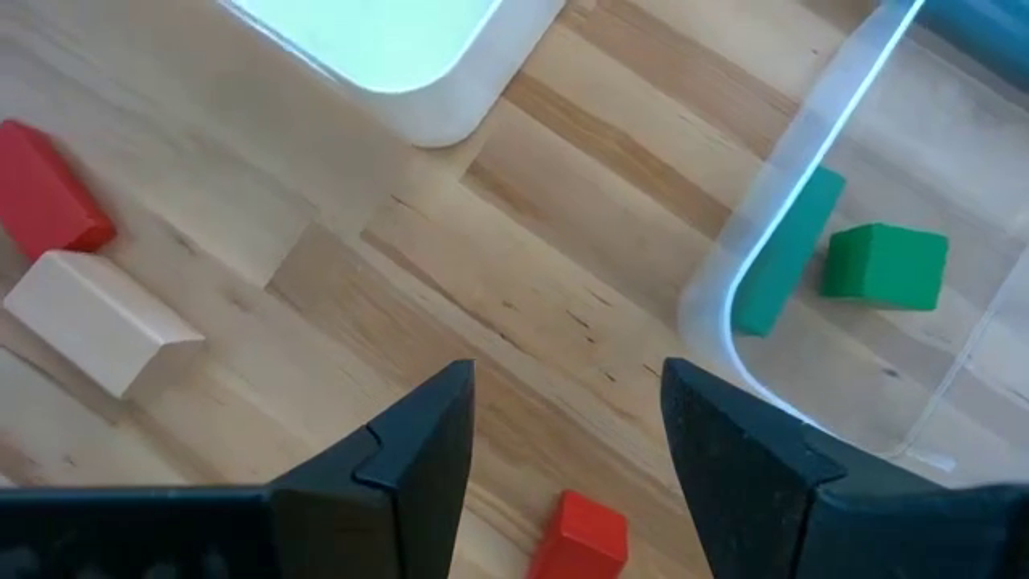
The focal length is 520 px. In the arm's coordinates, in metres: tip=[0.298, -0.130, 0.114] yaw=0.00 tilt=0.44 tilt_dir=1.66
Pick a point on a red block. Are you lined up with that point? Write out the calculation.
Red block: pixel (52, 216)
Spot straight below the gripper: (559, 354)
Offset right in the image ≈ -0.220 m
Offset up in the image ≈ 0.059 m
Image right, in the arm's axes = (cos(yaw), sin(yaw)) = (cos(0.00), sin(0.00)) = (1.000, 0.000)
Image up, in the arm's axes = (-sin(yaw), cos(yaw)) = (0.000, 1.000)
Move = offset right × image right + offset up × image up = -0.220 × (1.000, 0.000) + 0.059 × (0.000, 1.000) = (-0.220, 0.059) m
New position = tip + move = (0.298, -0.130) + (-0.220, 0.059) = (0.078, -0.071) m
Length of the move = √((-0.220)² + 0.059²) = 0.228 m
Lined up (within 0.02 m)? 0.228 ≥ 0.02, so no
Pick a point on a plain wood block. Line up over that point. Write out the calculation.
Plain wood block: pixel (76, 299)
Spot straight below the gripper: (559, 354)
Offset right in the image ≈ -0.194 m
Offset up in the image ≈ 0.022 m
Image right, in the arm's axes = (cos(yaw), sin(yaw)) = (cos(0.00), sin(0.00)) = (1.000, 0.000)
Image up, in the arm's axes = (-sin(yaw), cos(yaw)) = (0.000, 1.000)
Move = offset right × image right + offset up × image up = -0.194 × (1.000, 0.000) + 0.022 × (0.000, 1.000) = (-0.194, 0.022) m
New position = tip + move = (0.298, -0.130) + (-0.194, 0.022) = (0.104, -0.108) m
Length of the move = √((-0.194)² + 0.022²) = 0.195 m
Lined up before the move (within 0.02 m)? 0.195 ≥ 0.02, so no
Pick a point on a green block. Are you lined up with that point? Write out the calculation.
Green block: pixel (777, 271)
Spot straight below the gripper: (559, 354)
Offset right in the image ≈ 0.088 m
Offset up in the image ≈ 0.036 m
Image right, in the arm's axes = (cos(yaw), sin(yaw)) = (cos(0.00), sin(0.00)) = (1.000, 0.000)
Image up, in the arm's axes = (-sin(yaw), cos(yaw)) = (0.000, 1.000)
Move = offset right × image right + offset up × image up = 0.088 × (1.000, 0.000) + 0.036 × (0.000, 1.000) = (0.088, 0.036) m
New position = tip + move = (0.298, -0.130) + (0.088, 0.036) = (0.386, -0.094) m
Length of the move = √(0.088² + 0.036²) = 0.095 m
Lined up (within 0.02 m)? 0.095 ≥ 0.02, so no
